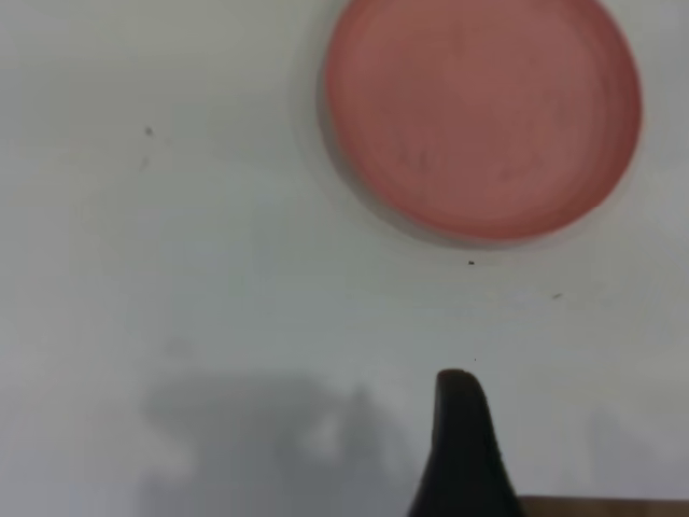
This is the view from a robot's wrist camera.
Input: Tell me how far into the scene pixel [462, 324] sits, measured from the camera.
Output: 40.0 centimetres.
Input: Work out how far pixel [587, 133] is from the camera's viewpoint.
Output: Approximately 43.0 centimetres.
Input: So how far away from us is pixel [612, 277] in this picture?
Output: Looks like 41.6 centimetres.
